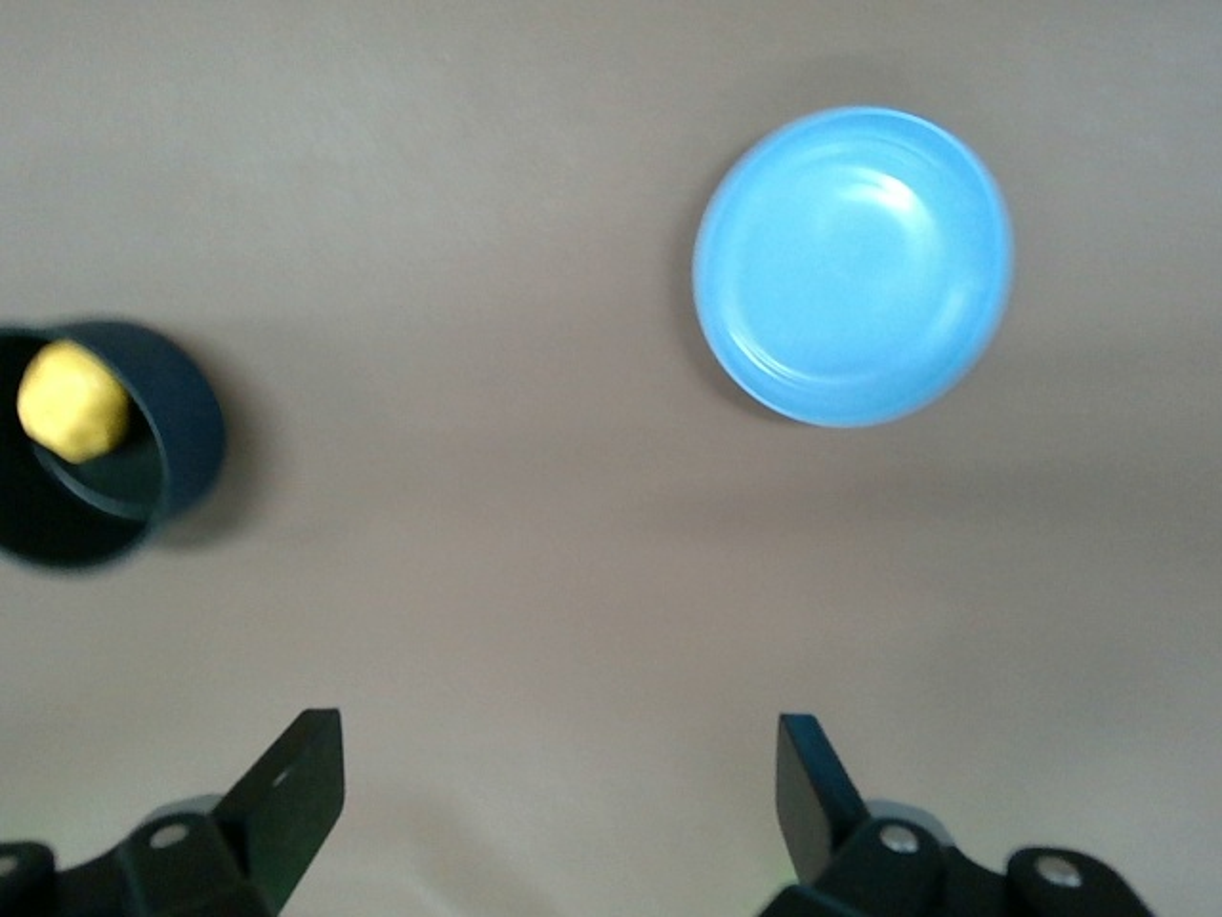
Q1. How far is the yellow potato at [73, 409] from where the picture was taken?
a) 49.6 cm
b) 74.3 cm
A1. a)

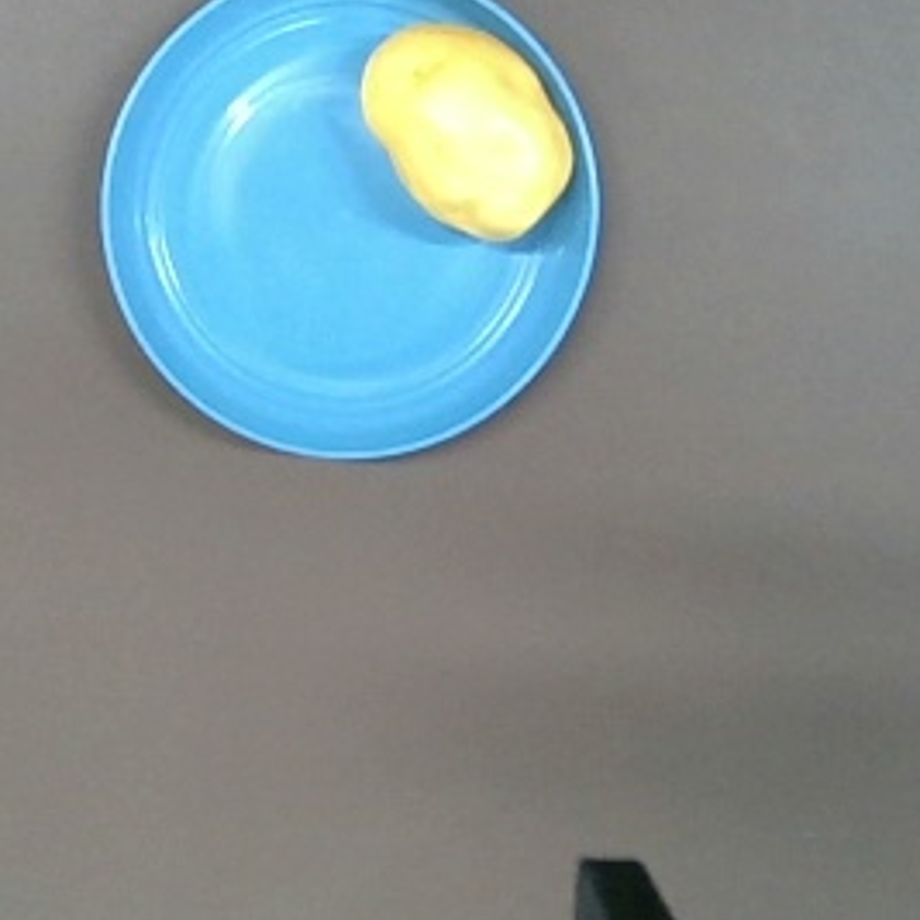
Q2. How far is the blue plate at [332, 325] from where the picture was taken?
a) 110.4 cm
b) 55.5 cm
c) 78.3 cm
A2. b)

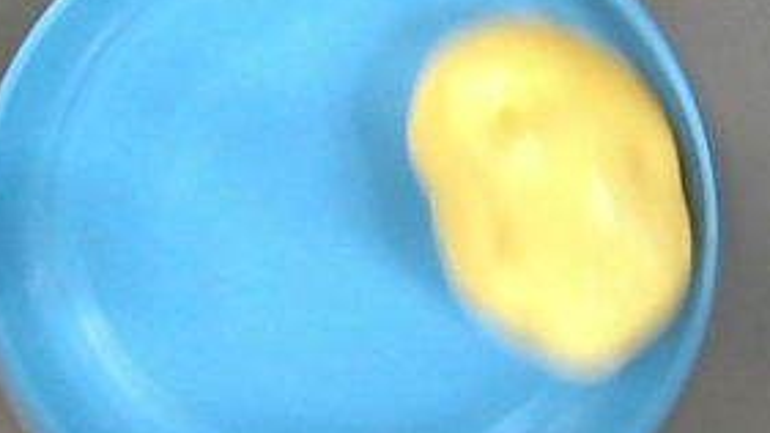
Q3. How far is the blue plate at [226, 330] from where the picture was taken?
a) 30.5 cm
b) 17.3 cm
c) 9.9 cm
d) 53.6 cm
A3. a)

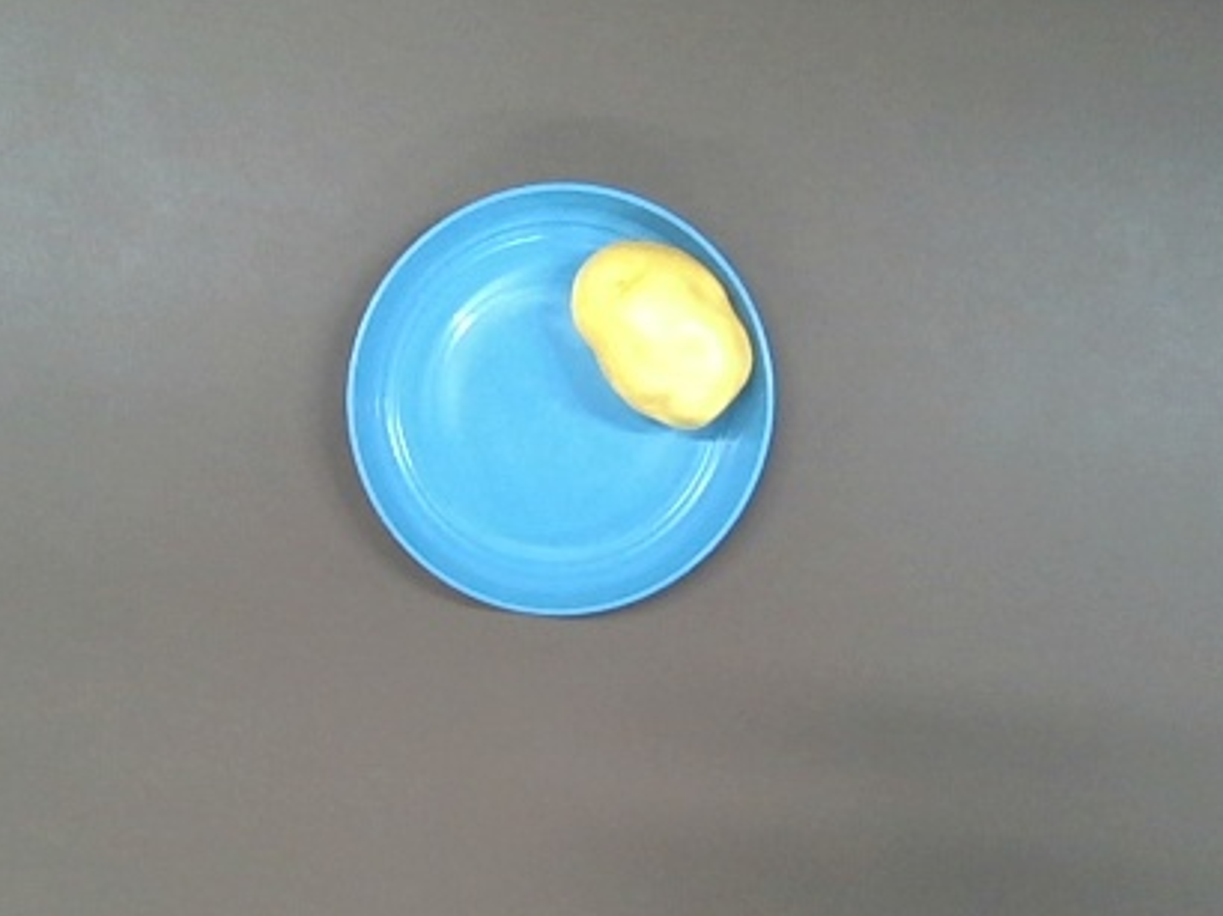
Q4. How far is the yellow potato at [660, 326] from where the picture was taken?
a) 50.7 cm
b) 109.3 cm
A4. a)

